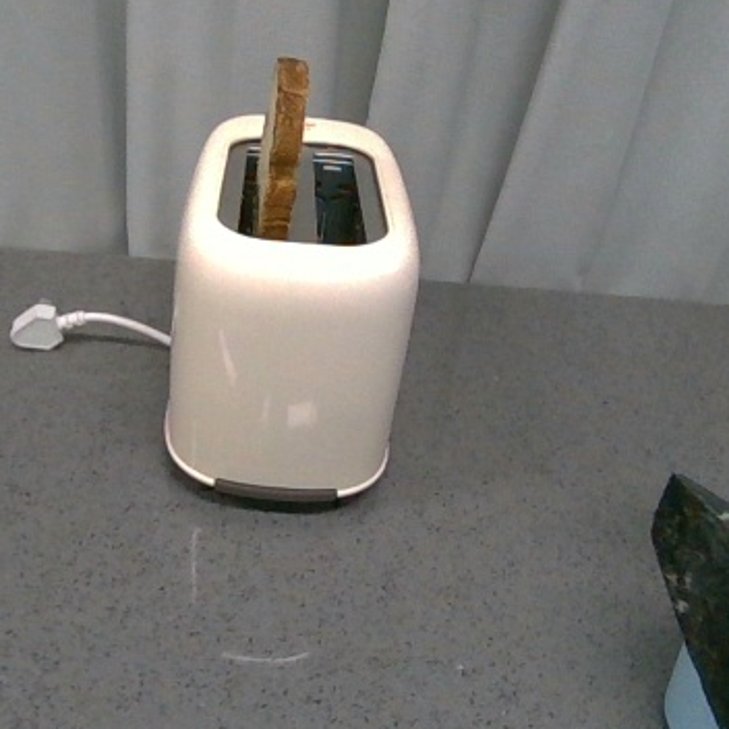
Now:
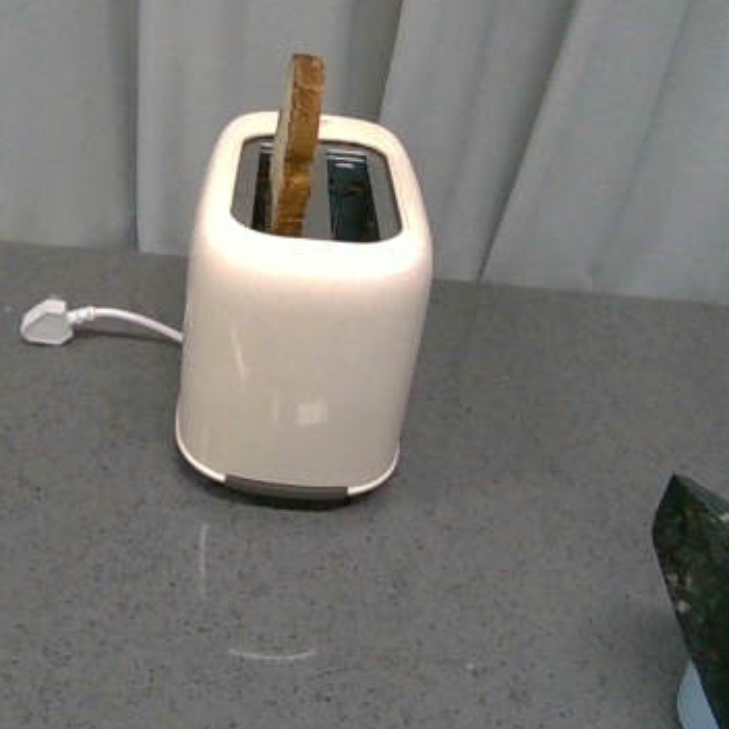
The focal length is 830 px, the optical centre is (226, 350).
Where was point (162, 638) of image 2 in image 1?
[152, 643]
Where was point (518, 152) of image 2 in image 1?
[506, 153]
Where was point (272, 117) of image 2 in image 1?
[259, 120]
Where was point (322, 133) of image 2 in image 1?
[307, 136]
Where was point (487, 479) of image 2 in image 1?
[477, 480]
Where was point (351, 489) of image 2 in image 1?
[340, 492]
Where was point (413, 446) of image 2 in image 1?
[402, 447]
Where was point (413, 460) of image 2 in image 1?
[402, 462]
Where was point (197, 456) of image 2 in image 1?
[187, 460]
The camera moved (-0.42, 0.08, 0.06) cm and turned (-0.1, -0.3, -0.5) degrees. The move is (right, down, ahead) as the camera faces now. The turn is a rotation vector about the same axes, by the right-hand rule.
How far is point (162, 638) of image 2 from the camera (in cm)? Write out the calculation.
Same point in image 1: (152, 643)
Lens distortion: small
Without the rotation = (152, 643) rotated by (0.1, 0.3, 0.5) degrees = (154, 641)
Parallax in x = 154 − 162 = -8 px, too small to triangulate
Depth by eye ≈ 40.6 cm
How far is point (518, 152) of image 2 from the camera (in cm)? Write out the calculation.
Same point in image 1: (506, 153)
Lens distortion: small
Without the rotation = (506, 153) rotated by (0.1, 0.3, 0.5) degrees = (513, 154)
Parallax in x = 513 − 518 = -5 px, too small to triangulate
Depth by eye ≈ 66.4 cm
